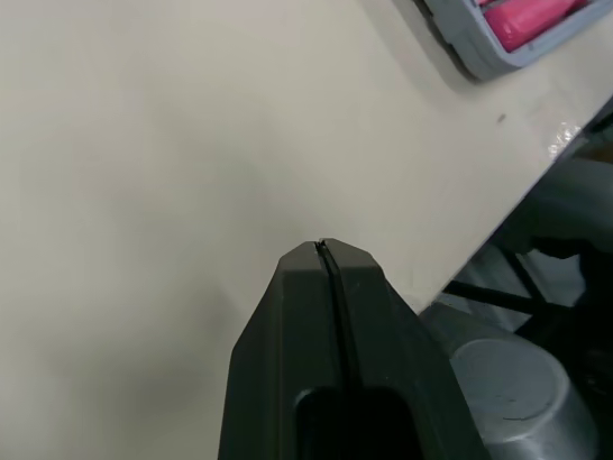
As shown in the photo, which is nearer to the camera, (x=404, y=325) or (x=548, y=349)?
(x=404, y=325)

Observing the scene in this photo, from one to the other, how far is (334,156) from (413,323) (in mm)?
98

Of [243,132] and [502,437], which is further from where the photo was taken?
[502,437]

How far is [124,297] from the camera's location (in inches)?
4.71

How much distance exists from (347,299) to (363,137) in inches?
4.21

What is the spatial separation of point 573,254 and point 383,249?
13.79 inches

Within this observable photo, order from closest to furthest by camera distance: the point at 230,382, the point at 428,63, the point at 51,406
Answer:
1. the point at 230,382
2. the point at 51,406
3. the point at 428,63

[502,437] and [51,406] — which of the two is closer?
[51,406]

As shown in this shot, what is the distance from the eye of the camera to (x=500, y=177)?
193 mm

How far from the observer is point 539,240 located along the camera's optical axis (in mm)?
452

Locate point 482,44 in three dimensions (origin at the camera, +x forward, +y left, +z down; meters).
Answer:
(0.181, -0.072, -0.076)

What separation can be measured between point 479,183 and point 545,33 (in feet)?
0.260

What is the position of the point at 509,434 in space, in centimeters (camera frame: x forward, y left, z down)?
(25.2, -11.2, 11.4)

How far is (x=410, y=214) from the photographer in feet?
0.551

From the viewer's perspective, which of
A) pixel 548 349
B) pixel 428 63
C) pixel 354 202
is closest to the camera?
pixel 354 202

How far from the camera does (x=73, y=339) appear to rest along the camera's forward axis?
11.3 cm

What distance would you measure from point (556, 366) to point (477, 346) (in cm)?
4.6

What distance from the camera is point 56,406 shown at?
10.8cm

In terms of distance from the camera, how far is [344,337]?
0.213 feet

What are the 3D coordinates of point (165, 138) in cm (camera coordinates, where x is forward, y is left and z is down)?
(13.4, 4.4, -2.8)

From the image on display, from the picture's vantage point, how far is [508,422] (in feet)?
0.842

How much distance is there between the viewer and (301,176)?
0.151m
